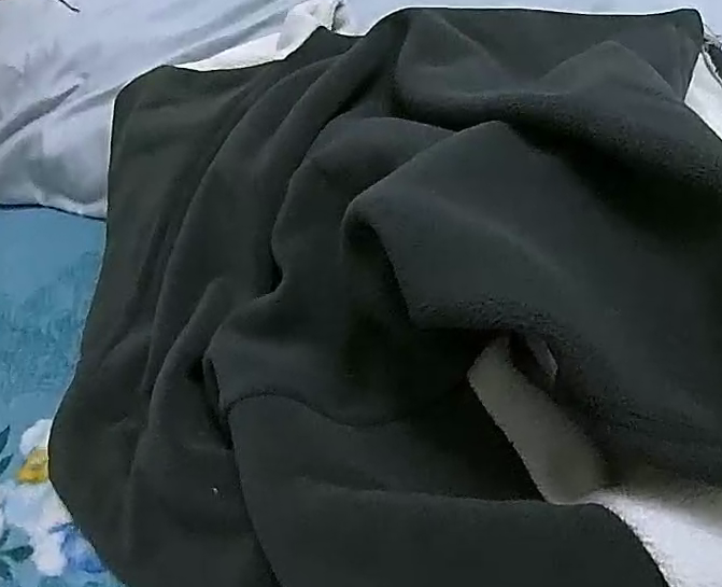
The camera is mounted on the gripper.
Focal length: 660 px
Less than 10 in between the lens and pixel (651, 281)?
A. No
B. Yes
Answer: B
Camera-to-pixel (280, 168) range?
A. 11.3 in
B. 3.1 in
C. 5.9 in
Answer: A
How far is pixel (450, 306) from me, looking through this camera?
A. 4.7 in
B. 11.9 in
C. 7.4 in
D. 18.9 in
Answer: C
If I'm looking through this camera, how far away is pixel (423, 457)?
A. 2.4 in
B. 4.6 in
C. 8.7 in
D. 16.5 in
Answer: C
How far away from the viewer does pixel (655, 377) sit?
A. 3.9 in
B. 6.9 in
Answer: B
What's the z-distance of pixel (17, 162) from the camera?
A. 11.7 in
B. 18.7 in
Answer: B
